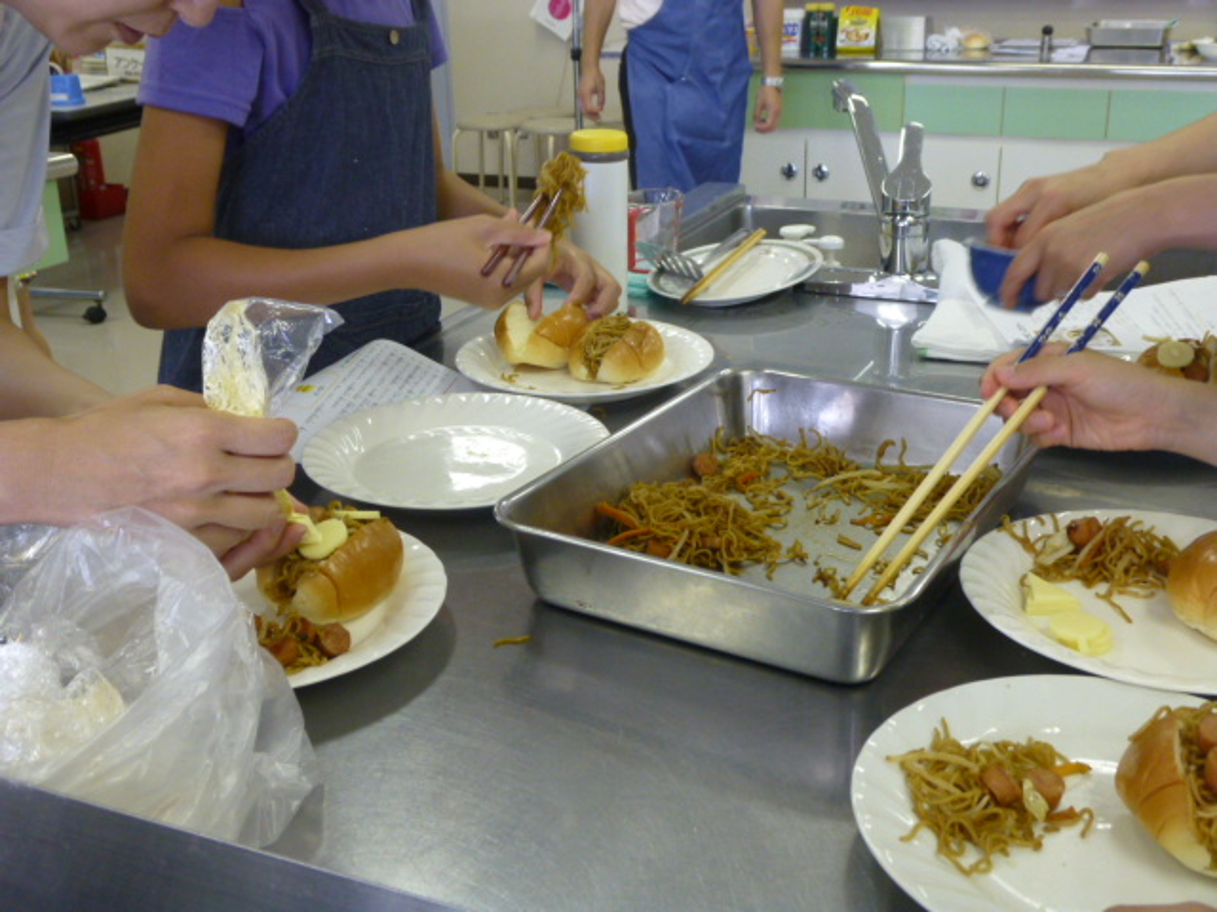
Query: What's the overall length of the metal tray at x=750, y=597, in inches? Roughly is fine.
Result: That's around 13in.
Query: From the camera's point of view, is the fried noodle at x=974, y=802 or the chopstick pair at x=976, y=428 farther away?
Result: That's the chopstick pair.
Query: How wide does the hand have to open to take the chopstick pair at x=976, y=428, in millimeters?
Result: I'd say 25mm.
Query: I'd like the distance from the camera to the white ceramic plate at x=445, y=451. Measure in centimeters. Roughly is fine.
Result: Depth: 147cm.
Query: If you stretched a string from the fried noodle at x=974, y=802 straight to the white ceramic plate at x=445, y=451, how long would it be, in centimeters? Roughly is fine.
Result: Just about 60cm.
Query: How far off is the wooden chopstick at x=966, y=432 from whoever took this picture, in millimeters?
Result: The depth is 1262mm.
